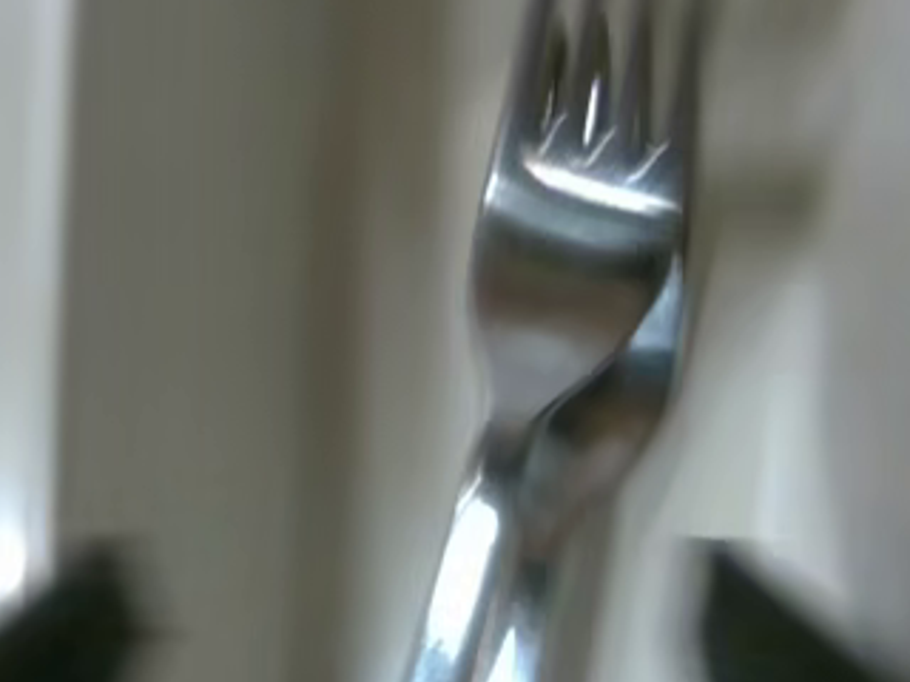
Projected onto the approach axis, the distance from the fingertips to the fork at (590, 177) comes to 47 millimetres.
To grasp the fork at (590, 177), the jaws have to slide right.
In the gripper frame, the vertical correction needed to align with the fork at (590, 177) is 27 millimetres up.
